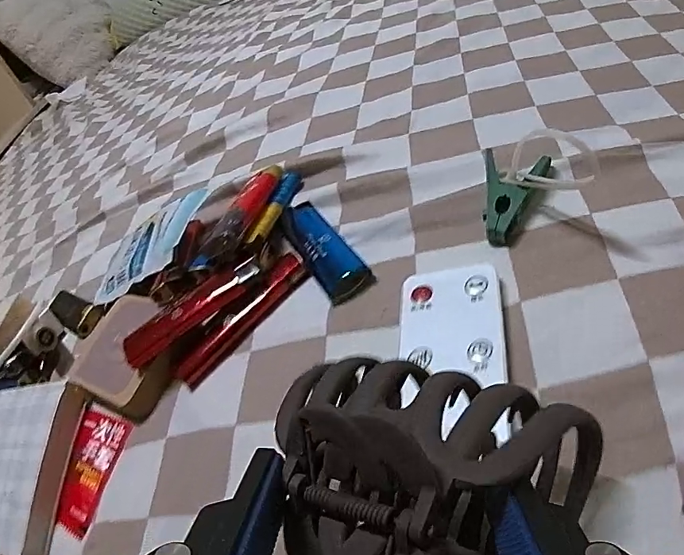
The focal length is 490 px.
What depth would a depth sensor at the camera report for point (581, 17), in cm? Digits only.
32.0
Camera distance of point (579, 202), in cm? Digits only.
19.5
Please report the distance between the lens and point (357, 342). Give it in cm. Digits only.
19.0
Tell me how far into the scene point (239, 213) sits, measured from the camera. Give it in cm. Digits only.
24.7
